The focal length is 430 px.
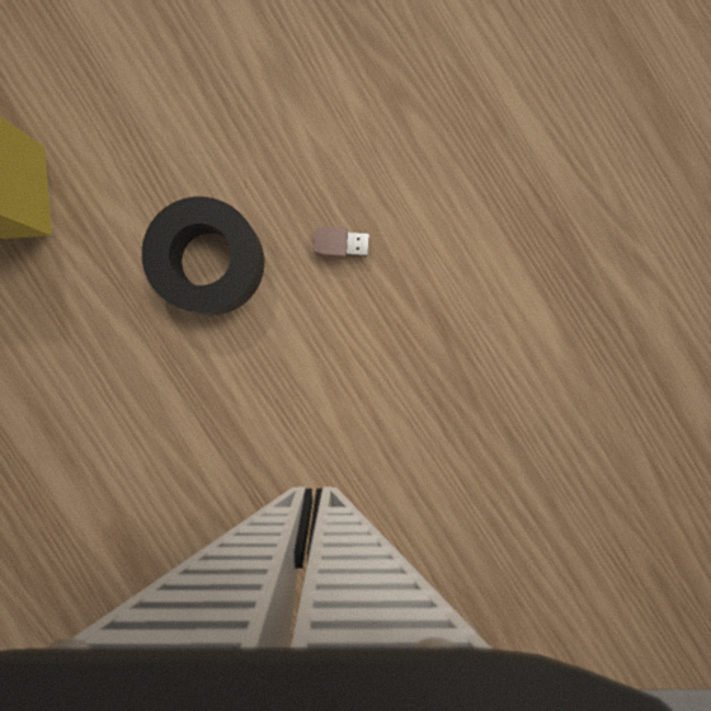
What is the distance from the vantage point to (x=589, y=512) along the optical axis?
0.820ft

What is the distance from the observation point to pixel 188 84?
24.1cm

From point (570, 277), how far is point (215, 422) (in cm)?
22.0

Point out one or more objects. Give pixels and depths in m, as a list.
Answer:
- plug (339,243): 0.235 m

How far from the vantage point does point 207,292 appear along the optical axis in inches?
8.78

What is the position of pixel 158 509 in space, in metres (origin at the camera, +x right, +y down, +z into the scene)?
(-0.111, 0.087, 0.242)

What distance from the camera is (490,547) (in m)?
0.248

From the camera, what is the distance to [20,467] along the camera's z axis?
9.41 inches

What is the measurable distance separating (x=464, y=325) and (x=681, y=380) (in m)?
0.132

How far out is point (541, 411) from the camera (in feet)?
0.816

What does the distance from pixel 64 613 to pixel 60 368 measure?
13.7 centimetres

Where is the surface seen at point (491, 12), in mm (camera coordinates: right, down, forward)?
(78, -197, 246)

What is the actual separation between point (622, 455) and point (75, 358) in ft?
1.039

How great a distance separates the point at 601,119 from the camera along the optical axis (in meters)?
0.249

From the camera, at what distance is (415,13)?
0.245 meters
